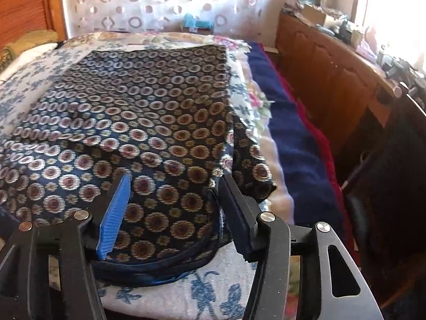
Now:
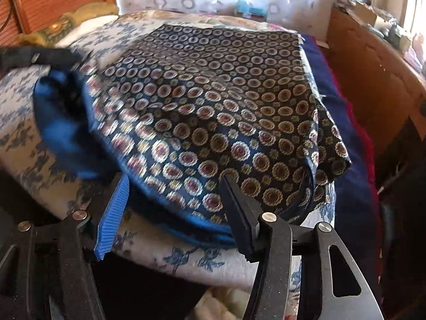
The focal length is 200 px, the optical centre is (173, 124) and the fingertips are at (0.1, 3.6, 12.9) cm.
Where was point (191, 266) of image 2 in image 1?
[110, 298]
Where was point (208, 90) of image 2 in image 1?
[117, 121]
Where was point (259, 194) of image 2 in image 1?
[167, 228]
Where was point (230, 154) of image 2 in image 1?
[133, 189]
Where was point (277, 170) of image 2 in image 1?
[188, 201]
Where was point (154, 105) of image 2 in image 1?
[64, 136]
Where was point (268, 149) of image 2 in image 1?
[176, 180]
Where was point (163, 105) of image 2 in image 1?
[71, 136]
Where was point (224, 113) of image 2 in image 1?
[128, 144]
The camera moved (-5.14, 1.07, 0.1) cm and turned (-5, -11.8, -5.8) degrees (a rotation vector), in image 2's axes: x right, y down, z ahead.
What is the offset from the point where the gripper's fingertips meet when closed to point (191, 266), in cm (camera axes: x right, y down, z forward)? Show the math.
Match in image 1: (110, 298)
Lens distortion: too large to triangulate
Depth by eye: about 11.5 cm
Right of the camera: about 1.2 cm
Down from the camera: about 10.0 cm
From the fingertips = (right, down, depth) - fingertips = (1.2, 10.0, 11.5) - (0.1, 3.6, 12.9) = (1.1, 6.4, -1.4) cm
Between the fingers? no
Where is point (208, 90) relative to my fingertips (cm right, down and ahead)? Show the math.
Match in image 1: (117, 121)
Lens distortion: small
Without the rotation = (117, 121) rotated by (5, 11.8, 5.8) degrees = (161, 100)
Parallax in x = 161 - 208 = -47 px
Pixels from centre = 161 - 173 = -12 px
Depth = (focal length * move right - pixels from centre * move ahead) / parallax = (200 * (-5.14) - (-12) * 0.1) / (-47) = (-1028 - (-1.2)) / (-47) = -1026.8 / (-47) = 21.8 cm
Right of the camera = (x - centre x) * depth / focal length = (208 - 173) * 21.8 / 200 = 3.8 cm
Down from the camera = (y - centre y) * depth / focal length = (90 - 124) * 21.8 / 200 = -3.7 cm
From the fingertips = (right, down, depth) - fingertips = (3.8, -3.7, 21.8) - (0.1, 3.6, 12.9) = (3.7, -7.3, 8.9) cm
Between the fingers? no
